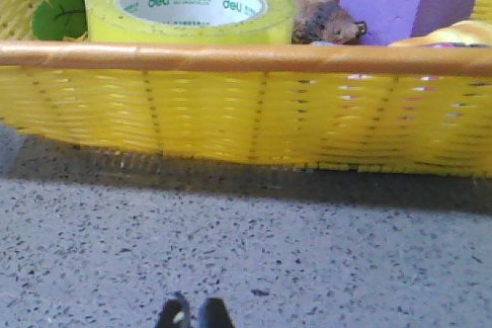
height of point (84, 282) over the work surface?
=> 0.0cm
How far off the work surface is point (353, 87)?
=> 5.9cm
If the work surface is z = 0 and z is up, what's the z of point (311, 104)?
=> 4.9cm
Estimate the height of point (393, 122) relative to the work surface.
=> 4.2cm
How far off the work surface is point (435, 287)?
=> 0.0cm
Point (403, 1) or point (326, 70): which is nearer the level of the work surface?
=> Point (403, 1)
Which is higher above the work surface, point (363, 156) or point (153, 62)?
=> Point (153, 62)
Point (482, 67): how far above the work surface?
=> 7.3cm
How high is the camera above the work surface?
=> 13.8cm
